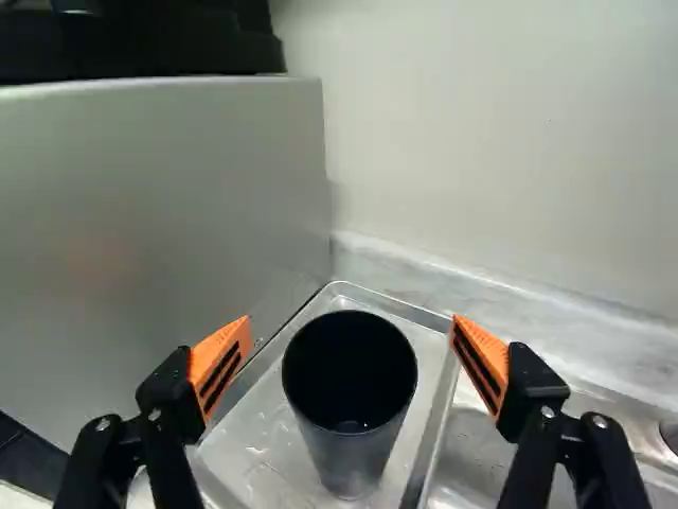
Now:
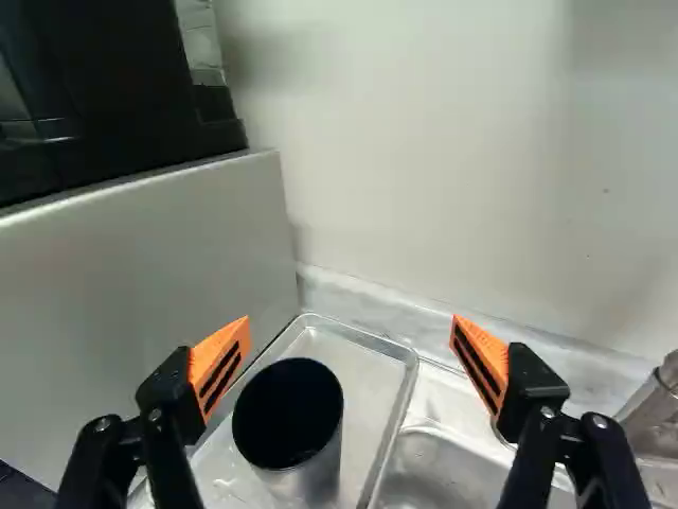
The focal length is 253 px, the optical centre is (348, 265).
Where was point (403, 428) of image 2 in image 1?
[454, 404]
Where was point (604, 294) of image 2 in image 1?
out of view
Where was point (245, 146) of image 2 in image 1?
[283, 70]
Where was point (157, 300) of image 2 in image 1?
[186, 236]
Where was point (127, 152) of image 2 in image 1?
[153, 46]
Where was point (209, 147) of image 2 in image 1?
[244, 63]
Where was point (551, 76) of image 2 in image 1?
out of view
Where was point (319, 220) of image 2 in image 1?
[356, 174]
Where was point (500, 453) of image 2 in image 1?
hidden
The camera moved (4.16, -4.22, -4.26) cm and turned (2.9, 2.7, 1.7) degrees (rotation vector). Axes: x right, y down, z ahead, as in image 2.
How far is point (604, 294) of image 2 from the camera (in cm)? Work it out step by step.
Same point in image 1: out of view, so can't triangulate
Depth ≈ 31.2 cm
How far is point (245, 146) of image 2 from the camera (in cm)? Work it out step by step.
Same point in image 1: (283, 70)
Lens distortion: small
With the camera's turn undone = (283, 70) rotated by (-2.9, -2.7, -1.7) degrees = (267, 89)
Disparity in y = 89 − 146 = -57 px
Pixels from centre = 89 − 265 = -176 px
Depth = (focal length × move down − pixels from centre × move ahead) / disparity = (253 × (-4.22) − (-176) × (-4.26)) / (-57) = (-1067.66 − 749.76) / (-57) = -1817.42 / (-57) = 31.9 cm
